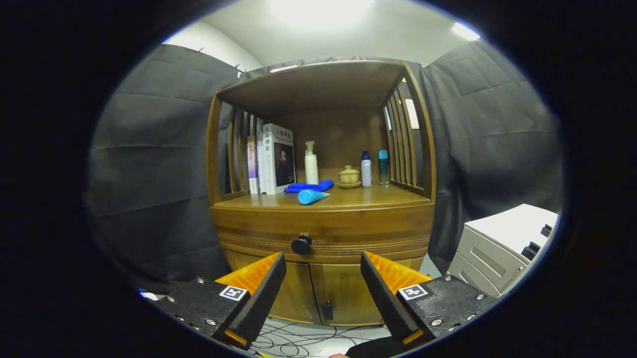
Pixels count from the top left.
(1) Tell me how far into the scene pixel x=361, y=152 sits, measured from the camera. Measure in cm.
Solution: 64.3
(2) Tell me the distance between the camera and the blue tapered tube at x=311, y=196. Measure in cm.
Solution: 33.9
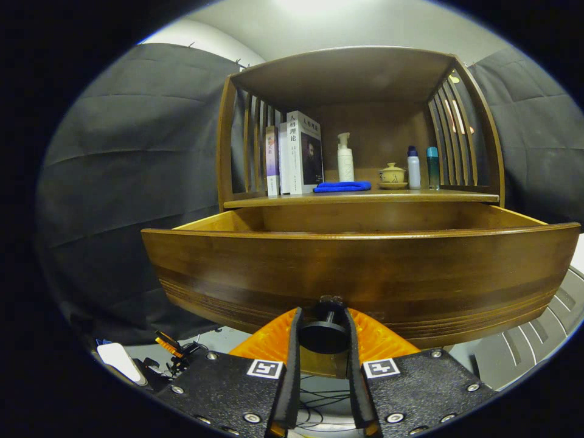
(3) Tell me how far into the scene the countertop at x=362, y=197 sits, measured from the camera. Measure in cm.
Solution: 29.6
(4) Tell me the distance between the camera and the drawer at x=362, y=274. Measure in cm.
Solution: 11.9
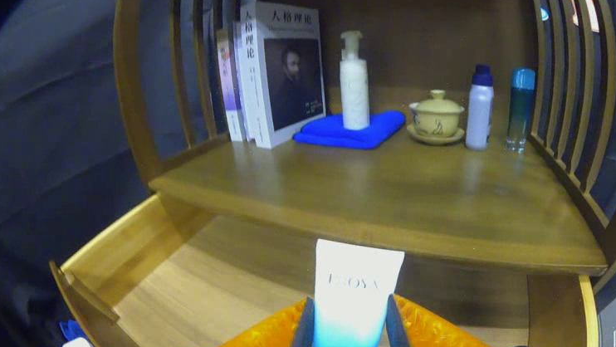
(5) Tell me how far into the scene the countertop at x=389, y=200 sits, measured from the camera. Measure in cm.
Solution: 24.2
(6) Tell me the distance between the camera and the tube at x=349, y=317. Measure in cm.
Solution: 12.4
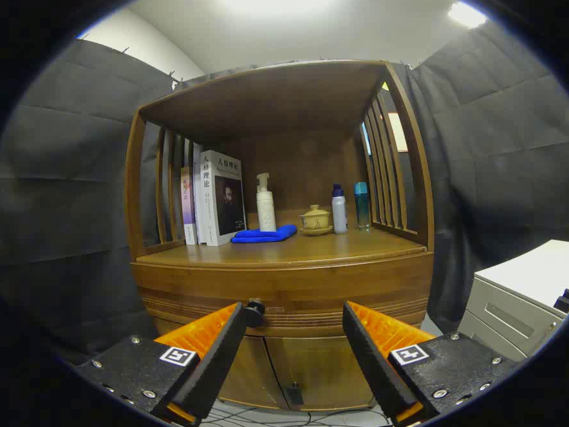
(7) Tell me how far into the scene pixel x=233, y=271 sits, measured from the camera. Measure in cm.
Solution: 29.7
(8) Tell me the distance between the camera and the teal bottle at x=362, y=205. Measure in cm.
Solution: 53.4
